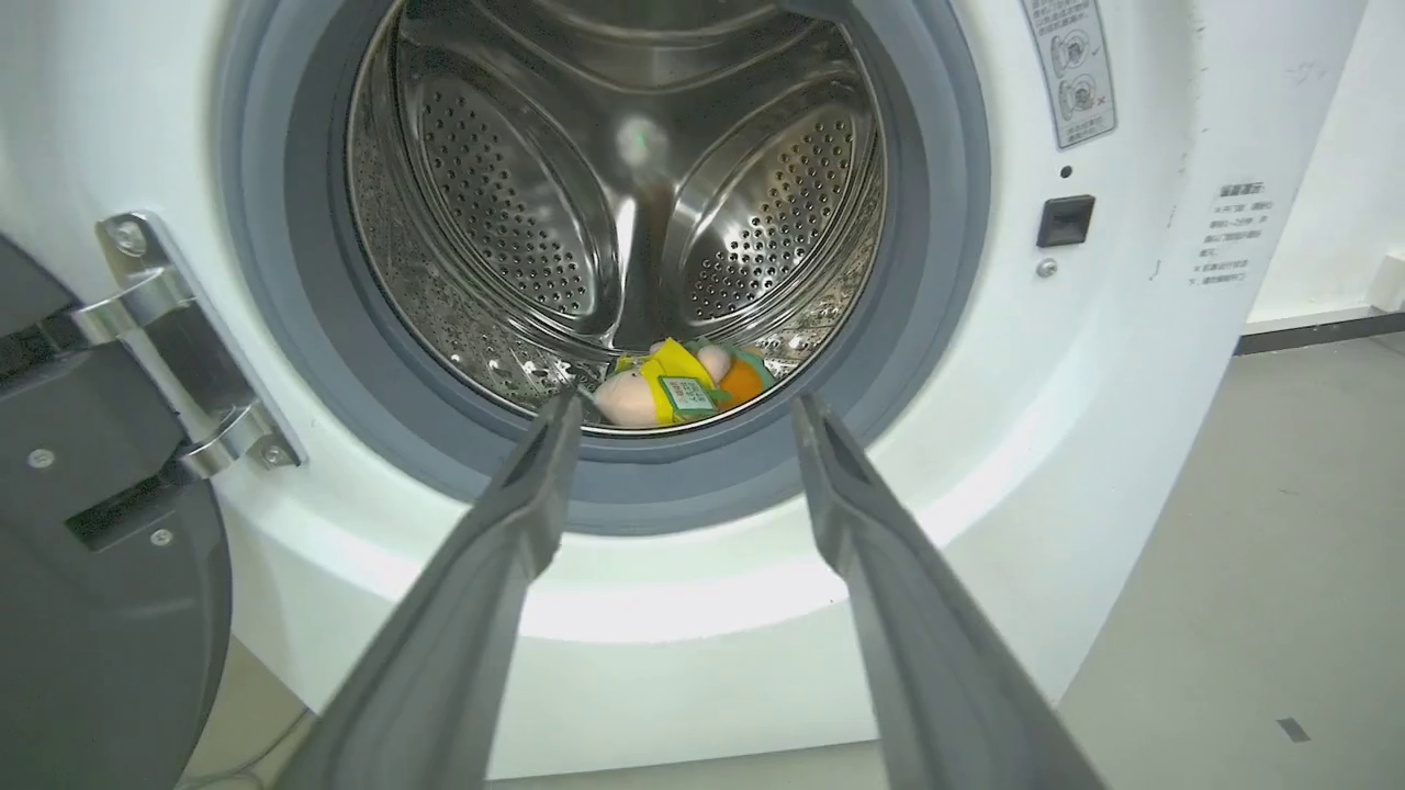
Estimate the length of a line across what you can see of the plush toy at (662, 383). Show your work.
True span ~ 15.8 cm
Edge pixels: (594, 400), (760, 360)
Apparent span = sqrt((760 - 594)**2 + (400 - 360)**2) = 171 px
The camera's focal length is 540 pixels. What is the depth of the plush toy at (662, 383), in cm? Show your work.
Depth = focal length * true span / apparent span = 540 * 15.8 / 171 = 49.9 cm
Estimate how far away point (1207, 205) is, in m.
0.219
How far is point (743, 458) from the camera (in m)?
0.345
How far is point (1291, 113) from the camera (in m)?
0.200
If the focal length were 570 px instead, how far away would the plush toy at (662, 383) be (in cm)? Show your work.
Depth = focal length * true span / apparent span = 570 * 15.8 / 171 = 52.7 cm
